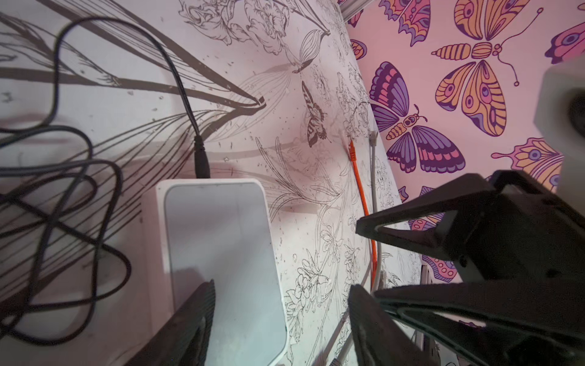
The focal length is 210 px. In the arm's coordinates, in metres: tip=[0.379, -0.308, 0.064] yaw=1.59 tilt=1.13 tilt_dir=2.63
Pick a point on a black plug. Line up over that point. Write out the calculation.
Black plug: at (202, 163)
Spot straight below the gripper: (241, 295)
Offset right in the image ≈ -0.029 m
Offset up in the image ≈ 0.068 m
Image right, in the arm's axes = (cos(yaw), sin(yaw)) = (cos(1.59), sin(1.59)) = (-0.019, 1.000)
Image up, in the arm's axes = (-sin(yaw), cos(yaw)) = (-1.000, -0.019)
Move = offset right · image right + offset up · image up = -0.029 · (-0.019, 1.000) + 0.068 · (-1.000, -0.019) = (-0.067, -0.030) m
Target = tip + move = (0.379, -0.308) + (-0.067, -0.030) = (0.312, -0.338) m
Length of the move = √((-0.067)² + (-0.030)²) = 0.073 m
Lined up before moving (within 0.02 m)? 0.073 ≥ 0.02, so no
